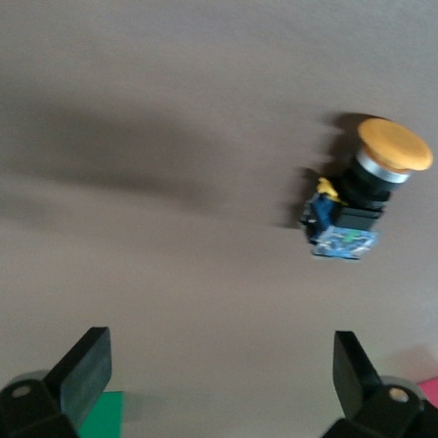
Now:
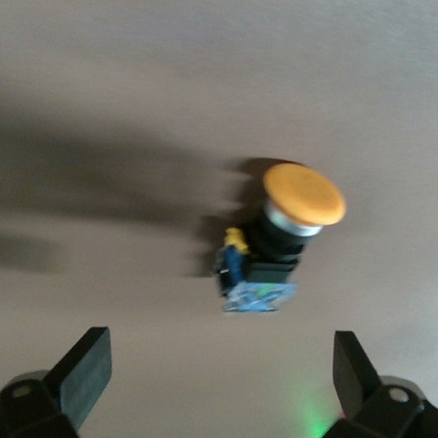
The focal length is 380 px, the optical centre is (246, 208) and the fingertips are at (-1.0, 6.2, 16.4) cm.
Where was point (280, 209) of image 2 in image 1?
[373, 156]
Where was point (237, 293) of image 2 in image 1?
[325, 238]
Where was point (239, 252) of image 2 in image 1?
[330, 199]
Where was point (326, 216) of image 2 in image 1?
[416, 162]
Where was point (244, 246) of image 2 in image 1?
[335, 194]
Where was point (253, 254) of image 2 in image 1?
[343, 202]
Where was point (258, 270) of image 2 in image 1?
[347, 215]
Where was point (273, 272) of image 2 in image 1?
[360, 218]
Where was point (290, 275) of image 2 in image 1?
[375, 224]
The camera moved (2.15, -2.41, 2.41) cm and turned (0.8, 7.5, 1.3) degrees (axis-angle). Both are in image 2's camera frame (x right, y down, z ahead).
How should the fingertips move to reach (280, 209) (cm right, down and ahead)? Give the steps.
Same point in image 1: (373, 156)
Lens distortion: small
Without the rotation = (373, 156) rotated by (-0.8, -7.5, -1.3) degrees = (318, 161)
Parallax in y = 161 - 209 = -48 px
Pixels from centre = 161 - 208 = -47 px
Depth = (focal length * move down - pixels from centre * move ahead) / parallax = (380 * (-2.41) - (-47) * 2.41) / (-48) = (-915.8 - (-113.27)) / (-48) = -802.53 / (-48) = 16.7 cm
Right of the camera = (x - centre x) * depth / focal length = (280 - 246) * 16.7 / 380 = 1.5 cm
Down from the camera = (y - centre y) * depth / focal length = (209 - 208) * 16.7 / 380 = 0.0 cm
Offset = (right, down, depth) - fingertips = (1.5, 0.0, 16.7) - (-1.0, 6.2, 16.4) = (2.5, -6.2, 0.3) cm
If I closed now, would that point be between the fingertips? no
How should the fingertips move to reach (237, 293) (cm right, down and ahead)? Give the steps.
Same point in image 1: (325, 238)
Lens distortion: small
Without the rotation = (325, 238) rotated by (-0.8, -7.5, -1.3) degrees = (275, 242)
Parallax in y = 242 - 293 = -51 px
Pixels from centre = 242 - 208 = 34 px
Depth = (focal length * move down - pixels from centre * move ahead) / parallax = (380 * (-2.41) - 34 * 2.41) / (-51) = (-915.8 - 81.94) / (-51) = -997.74 / (-51) = 19.6 cm
Right of the camera = (x - centre x) * depth / focal length = (237 - 246) * 19.6 / 380 = -0.5 cm
Down from the camera = (y - centre y) * depth / focal length = (293 - 208) * 19.6 / 380 = 4.4 cm
Offset = (right, down, depth) - fingertips = (-0.5, 4.4, 19.6) - (-1.0, 6.2, 16.4) = (0.5, -1.8, 3.2) cm
If I closed now, would that point be between the fingertips? no
